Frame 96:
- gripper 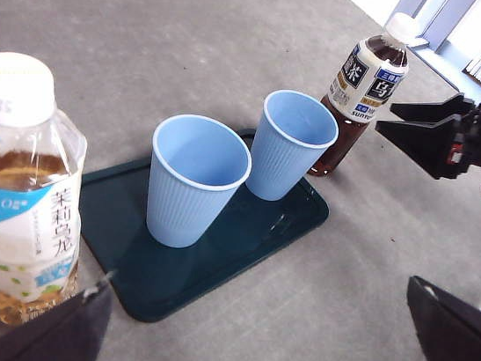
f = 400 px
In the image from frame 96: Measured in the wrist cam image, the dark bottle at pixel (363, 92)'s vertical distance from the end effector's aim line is 0.9 in up.
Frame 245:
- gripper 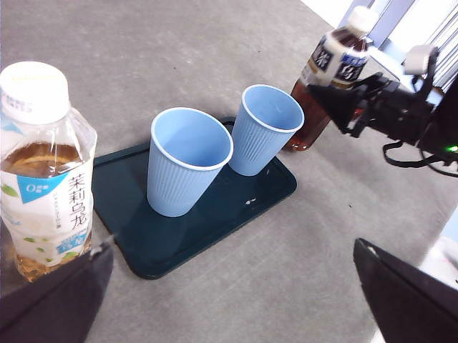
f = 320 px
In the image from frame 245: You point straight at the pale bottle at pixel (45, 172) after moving 4.1 in left and 0.3 in up.
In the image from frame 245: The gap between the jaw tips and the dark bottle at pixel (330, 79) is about 13.9 in.
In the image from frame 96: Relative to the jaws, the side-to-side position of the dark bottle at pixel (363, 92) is 4.3 in right.
